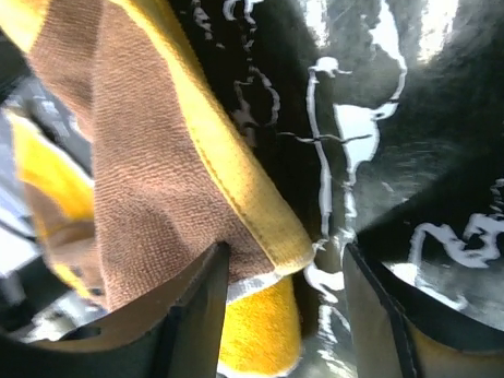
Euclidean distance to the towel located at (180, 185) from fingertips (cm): 4.2
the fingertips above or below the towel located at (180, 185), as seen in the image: below
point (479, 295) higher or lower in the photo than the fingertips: lower
